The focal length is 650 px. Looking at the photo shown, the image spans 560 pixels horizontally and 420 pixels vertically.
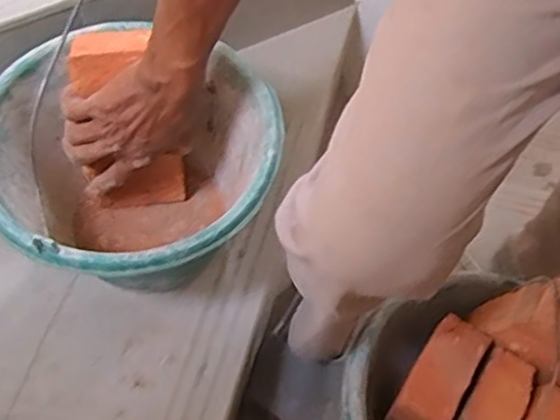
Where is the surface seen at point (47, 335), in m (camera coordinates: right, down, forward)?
(-0.234, 0.125, 0.655)

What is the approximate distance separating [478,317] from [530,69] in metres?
0.36

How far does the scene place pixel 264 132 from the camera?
0.58 meters

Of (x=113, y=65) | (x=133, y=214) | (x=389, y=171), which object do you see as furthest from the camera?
(x=133, y=214)

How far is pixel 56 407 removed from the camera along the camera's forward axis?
62.4 centimetres

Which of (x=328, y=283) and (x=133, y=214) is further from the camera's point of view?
(x=133, y=214)

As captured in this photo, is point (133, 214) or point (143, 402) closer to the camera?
point (143, 402)

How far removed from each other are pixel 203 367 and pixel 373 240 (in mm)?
328

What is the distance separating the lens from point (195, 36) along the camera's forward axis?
0.48 m

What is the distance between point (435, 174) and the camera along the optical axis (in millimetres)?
364

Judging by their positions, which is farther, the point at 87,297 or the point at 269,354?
the point at 269,354

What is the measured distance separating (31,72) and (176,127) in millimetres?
154

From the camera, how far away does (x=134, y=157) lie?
0.60 m

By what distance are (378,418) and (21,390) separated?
0.38m

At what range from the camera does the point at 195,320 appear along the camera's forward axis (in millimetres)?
667

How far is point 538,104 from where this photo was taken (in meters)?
0.38

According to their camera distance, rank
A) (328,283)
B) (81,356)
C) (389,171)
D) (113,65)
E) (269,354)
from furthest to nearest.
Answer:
(269,354)
(81,356)
(113,65)
(328,283)
(389,171)

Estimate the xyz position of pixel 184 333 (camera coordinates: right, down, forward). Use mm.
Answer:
(-97, 124, 660)

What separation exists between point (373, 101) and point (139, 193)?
383 mm

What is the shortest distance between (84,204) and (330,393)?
1.149 ft

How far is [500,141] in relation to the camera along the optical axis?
37.1 centimetres

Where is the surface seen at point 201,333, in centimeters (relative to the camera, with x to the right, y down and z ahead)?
(-8.0, 12.4, 66.2)

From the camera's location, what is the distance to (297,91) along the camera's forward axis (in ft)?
2.63
